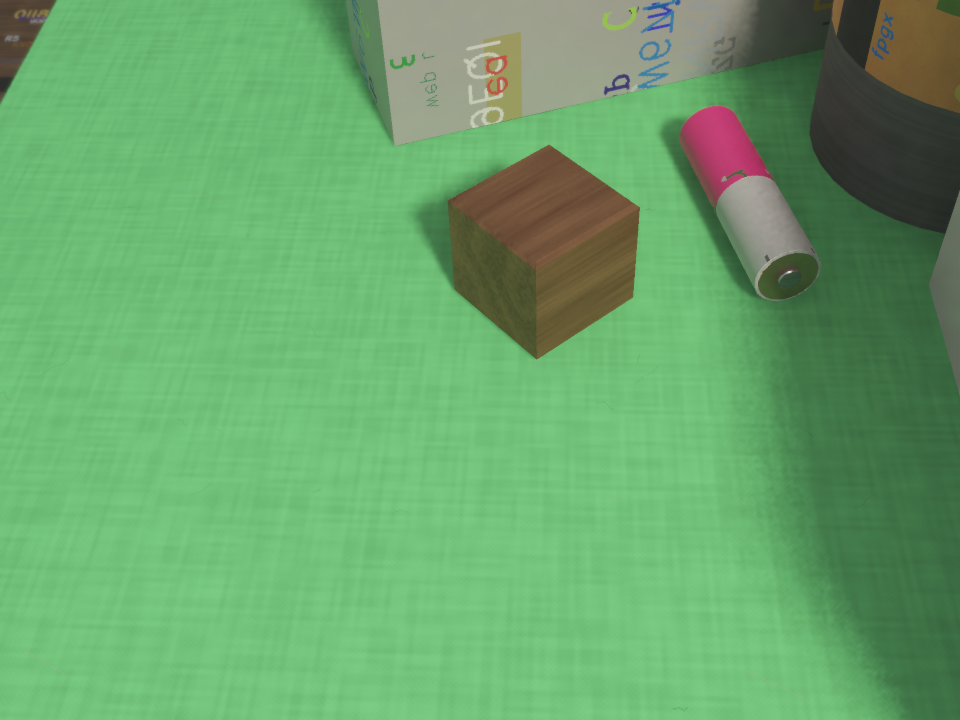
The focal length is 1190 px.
Query: Say the depth of the spot at pixel (203, 554). Measure in inches.
Result: 10.8 inches.
Query: Say the depth of the block seen at (543, 249). Measure in inches.
Result: 11.3 inches.
Query: Say the depth of the battery seen at (749, 205). Measure in inches.
Result: 12.7 inches.
